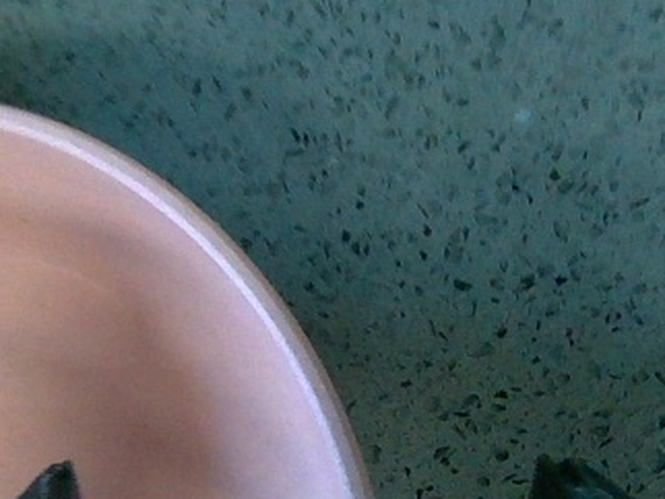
[request] need distance point [663, 310] to point [494, 7]
(in cm) Roughly is fine. Number only.
[reply] 6
[request] what is distance between point [610, 145] and point [659, 489]
(in cm) Roughly is fine. Number only.
[reply] 6
[request] What's the range from the camera to point [494, 7] in cm? Roughly is fine. Number only.
[reply] 16
[request] Distance of point [659, 489] from the lens in cm? Roughly is fine. Number only.
[reply] 14
[request] Give me the direct distance from point [540, 161] to point [465, 312]. (in cm) Roughly is fine. Number only.
[reply] 3
[request] Report the depth value at point [540, 161]. (in cm) Roughly is fine. Number only.
[reply] 15
[request] How far into the scene is point [663, 310], counting from the camera in cm? Roughly is fine. Number only.
[reply] 15
[request] I'd like the distance from the camera to point [610, 145]. (in cm) Roughly is fine. Number only.
[reply] 15
